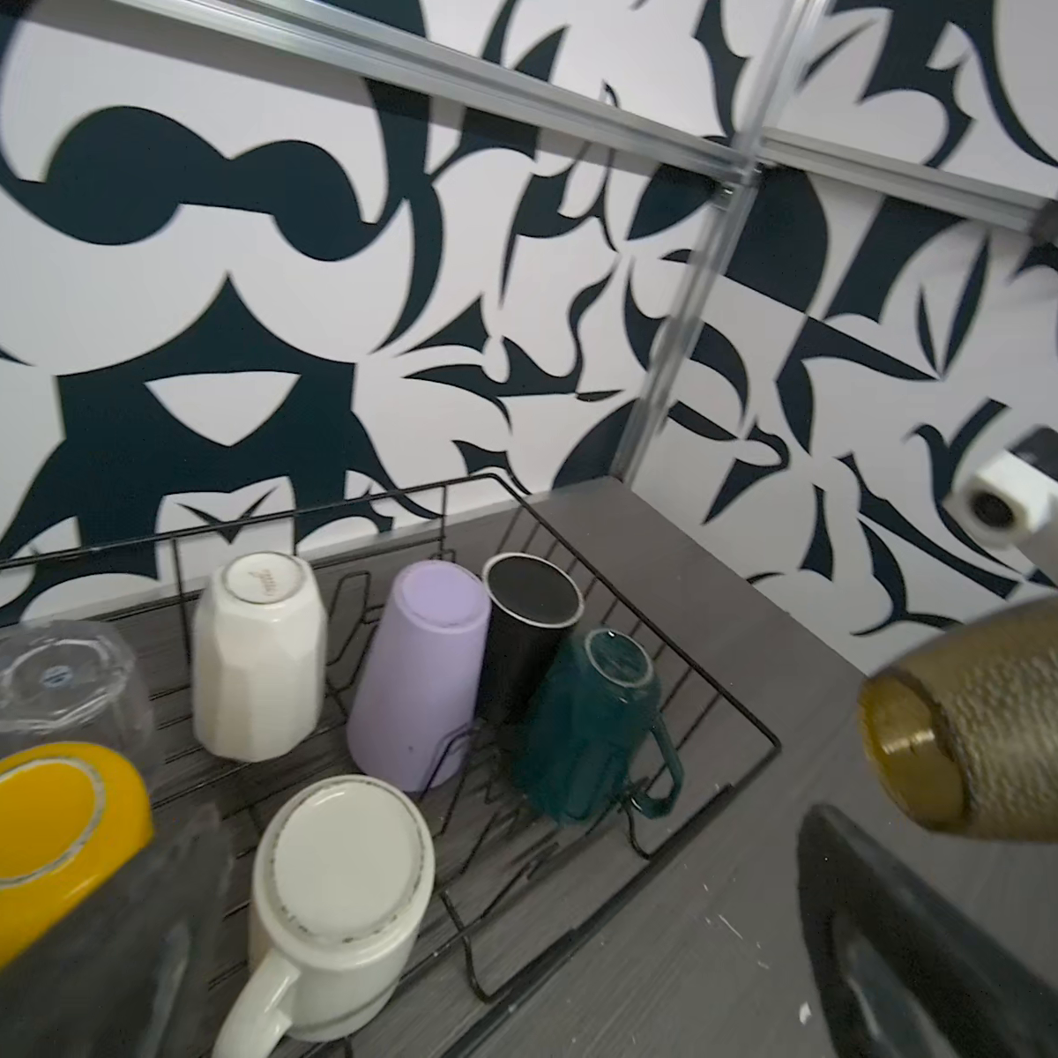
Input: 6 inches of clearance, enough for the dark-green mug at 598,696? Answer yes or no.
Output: yes
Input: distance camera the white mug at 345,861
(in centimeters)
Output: 27.0
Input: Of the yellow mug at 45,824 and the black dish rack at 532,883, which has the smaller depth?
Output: yellow mug
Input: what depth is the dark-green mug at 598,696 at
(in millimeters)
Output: 362
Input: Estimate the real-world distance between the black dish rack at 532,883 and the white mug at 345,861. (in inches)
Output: 7.1
